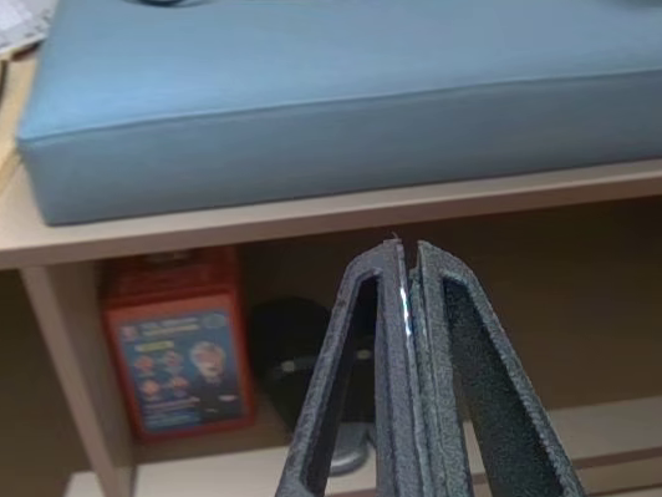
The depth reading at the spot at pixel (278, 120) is 24.5 in.
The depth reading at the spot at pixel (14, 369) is 39.8 in.
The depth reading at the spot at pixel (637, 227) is 46.6 in.
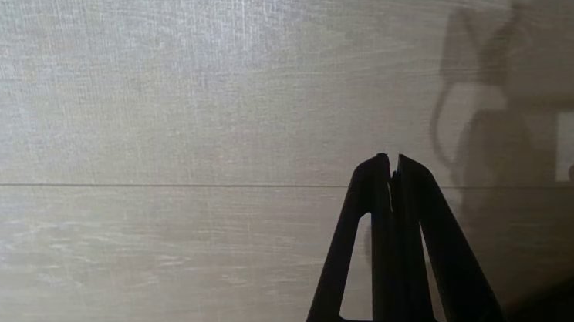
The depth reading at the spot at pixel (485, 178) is 18.5 in.
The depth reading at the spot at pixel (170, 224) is 20.9 in.
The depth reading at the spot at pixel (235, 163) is 19.6 in.
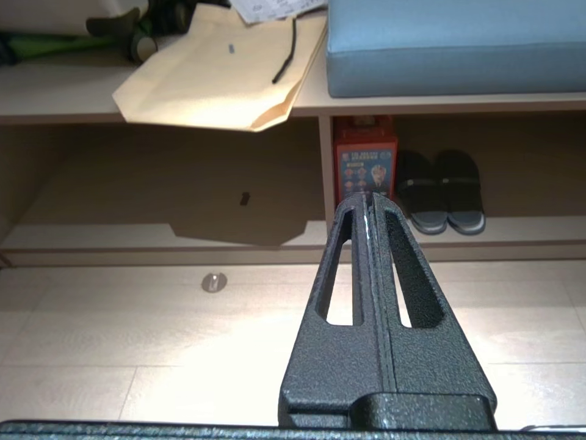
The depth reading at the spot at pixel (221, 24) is 35.0 in.
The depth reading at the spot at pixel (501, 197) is 37.0 in.
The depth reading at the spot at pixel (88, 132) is 50.7 in.
